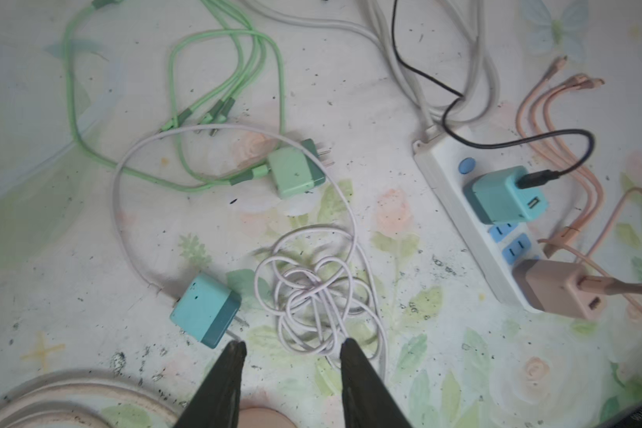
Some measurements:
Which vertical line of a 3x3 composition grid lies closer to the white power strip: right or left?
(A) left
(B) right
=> (B)
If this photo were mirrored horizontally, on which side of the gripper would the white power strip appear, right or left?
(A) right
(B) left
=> (B)
